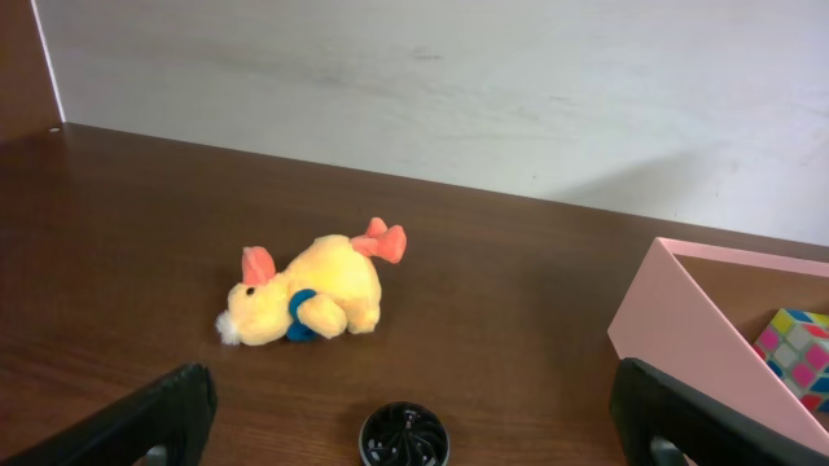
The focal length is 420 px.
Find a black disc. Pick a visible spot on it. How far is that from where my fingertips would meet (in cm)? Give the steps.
Where the fingertips would meet: pixel (412, 382), depth ≈ 9.5 cm
Black disc: pixel (404, 439), depth ≈ 23.6 cm
Ahead = object depth - fingertip depth = 23.6 - 9.5 = 14.1 cm
Right of the fingertips ≈ -0.6 cm
Down from the fingertips ≈ 8.2 cm
Distance = sqrt(ahead^2 + right^2 + down^2) = sqrt(14.1^2 + (-0.6)^2 + 8.2^2) = 16.3 cm
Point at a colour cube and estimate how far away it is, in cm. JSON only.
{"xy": [793, 342], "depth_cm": 33.0}
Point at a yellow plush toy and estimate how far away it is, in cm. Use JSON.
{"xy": [301, 303], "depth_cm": 30.1}
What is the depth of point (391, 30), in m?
0.522
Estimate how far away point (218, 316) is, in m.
0.309
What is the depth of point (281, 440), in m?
0.251
